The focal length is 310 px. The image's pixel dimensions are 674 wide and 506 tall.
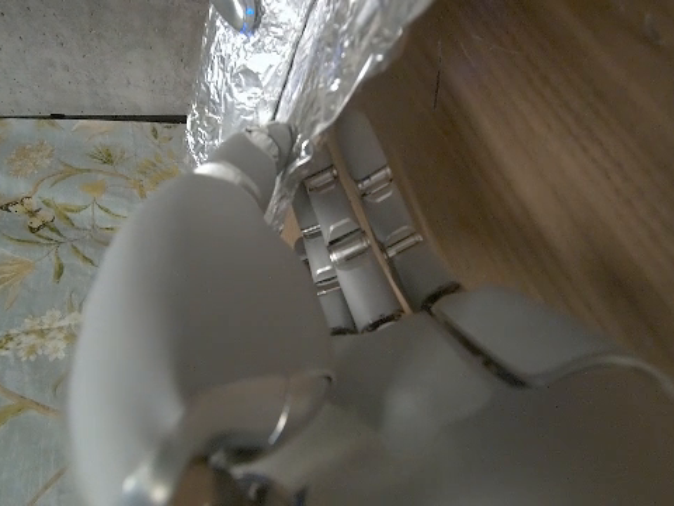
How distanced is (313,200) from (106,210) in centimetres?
58.5

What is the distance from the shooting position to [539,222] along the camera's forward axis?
0.173 m

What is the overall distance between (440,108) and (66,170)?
0.659 metres

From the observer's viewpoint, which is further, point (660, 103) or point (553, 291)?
point (553, 291)

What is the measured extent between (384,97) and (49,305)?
1.699 feet

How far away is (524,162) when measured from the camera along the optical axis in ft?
0.580

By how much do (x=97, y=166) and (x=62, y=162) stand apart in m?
0.058

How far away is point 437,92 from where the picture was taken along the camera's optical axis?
217 millimetres

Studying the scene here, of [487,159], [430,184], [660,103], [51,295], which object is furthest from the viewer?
[51,295]

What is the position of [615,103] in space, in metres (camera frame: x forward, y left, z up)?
(0.147, -0.113, 0.056)

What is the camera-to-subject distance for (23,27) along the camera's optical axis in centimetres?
53.8

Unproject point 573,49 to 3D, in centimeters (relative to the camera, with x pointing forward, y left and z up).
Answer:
(15.7, -10.3, 8.3)

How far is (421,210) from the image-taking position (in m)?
0.233

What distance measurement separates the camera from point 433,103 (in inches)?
8.68

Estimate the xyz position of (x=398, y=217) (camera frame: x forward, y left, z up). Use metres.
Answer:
(0.124, -0.022, 0.013)

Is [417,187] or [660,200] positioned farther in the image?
[417,187]

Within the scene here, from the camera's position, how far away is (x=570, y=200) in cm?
16.2

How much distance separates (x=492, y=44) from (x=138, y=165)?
64.2 cm

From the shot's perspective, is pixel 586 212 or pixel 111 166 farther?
pixel 111 166

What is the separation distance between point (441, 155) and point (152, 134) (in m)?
0.659

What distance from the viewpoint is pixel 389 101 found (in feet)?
0.827

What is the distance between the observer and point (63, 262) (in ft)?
1.479

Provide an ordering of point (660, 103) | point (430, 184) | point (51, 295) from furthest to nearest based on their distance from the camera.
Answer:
point (51, 295)
point (430, 184)
point (660, 103)
